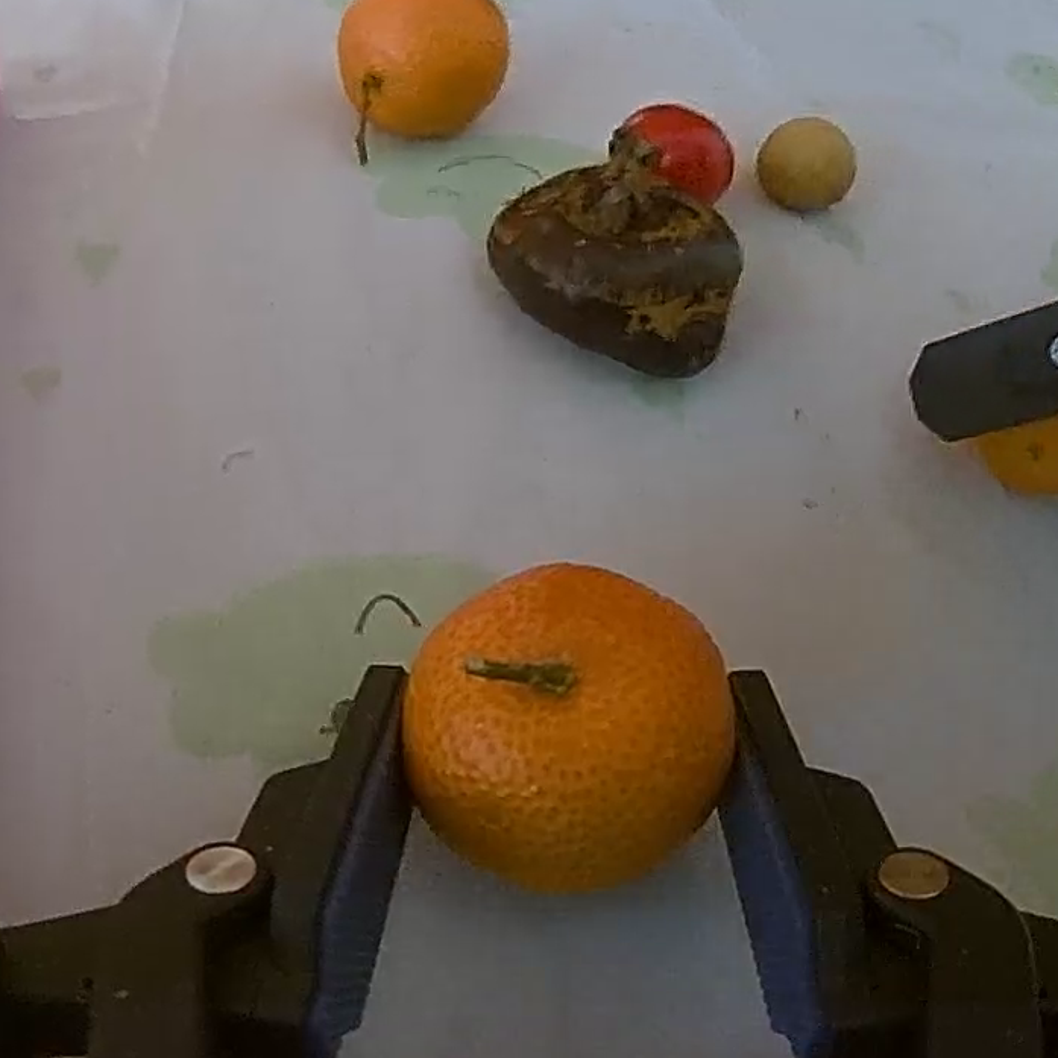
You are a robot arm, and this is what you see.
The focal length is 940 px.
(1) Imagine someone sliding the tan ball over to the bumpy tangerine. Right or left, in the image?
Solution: Left
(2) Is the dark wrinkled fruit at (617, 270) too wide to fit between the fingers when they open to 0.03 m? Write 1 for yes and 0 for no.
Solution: 1
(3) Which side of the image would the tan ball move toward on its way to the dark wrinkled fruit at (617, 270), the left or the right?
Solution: Left
